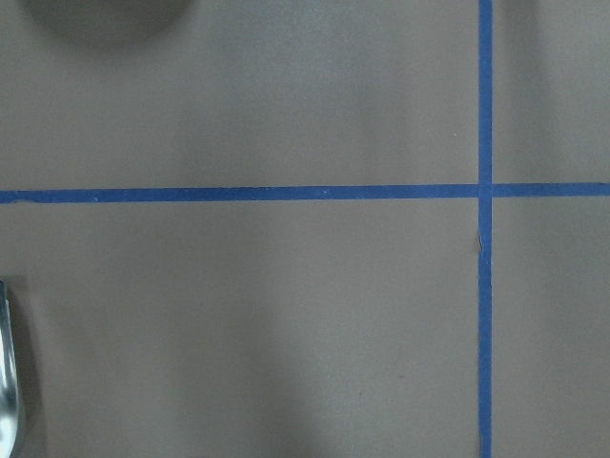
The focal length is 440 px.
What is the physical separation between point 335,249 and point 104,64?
0.22 metres

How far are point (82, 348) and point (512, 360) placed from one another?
0.32 m

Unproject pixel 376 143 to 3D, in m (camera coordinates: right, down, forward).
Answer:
(0.053, -0.062, 0.327)

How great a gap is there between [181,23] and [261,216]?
0.502 feet

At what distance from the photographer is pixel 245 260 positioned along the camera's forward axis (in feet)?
1.08

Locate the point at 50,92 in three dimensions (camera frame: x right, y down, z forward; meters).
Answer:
(-0.188, -0.100, 0.324)

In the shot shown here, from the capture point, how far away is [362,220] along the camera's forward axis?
32.9cm

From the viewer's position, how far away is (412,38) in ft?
1.06

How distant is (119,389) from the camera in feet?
1.09

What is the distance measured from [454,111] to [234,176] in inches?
6.68

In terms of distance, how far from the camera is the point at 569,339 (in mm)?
333

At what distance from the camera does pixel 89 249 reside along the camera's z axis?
328 millimetres

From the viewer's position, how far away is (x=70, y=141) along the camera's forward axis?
0.33 metres

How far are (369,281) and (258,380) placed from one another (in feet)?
0.36

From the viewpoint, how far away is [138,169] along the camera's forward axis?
32.7 cm

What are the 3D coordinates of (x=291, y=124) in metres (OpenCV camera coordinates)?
(-0.011, -0.076, 0.326)

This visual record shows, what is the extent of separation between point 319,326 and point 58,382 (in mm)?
201

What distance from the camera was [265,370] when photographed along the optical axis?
33.2cm
